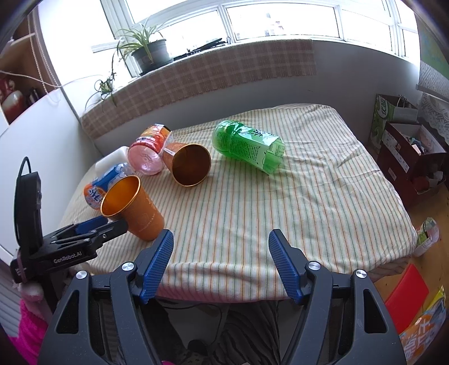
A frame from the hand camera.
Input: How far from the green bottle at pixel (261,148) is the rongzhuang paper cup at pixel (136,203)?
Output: The distance from the rongzhuang paper cup at pixel (136,203) to the green bottle at pixel (261,148) is 180 millimeters.
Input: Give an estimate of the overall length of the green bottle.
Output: Based on the photo, the length of the green bottle is estimated at 122 millimeters.
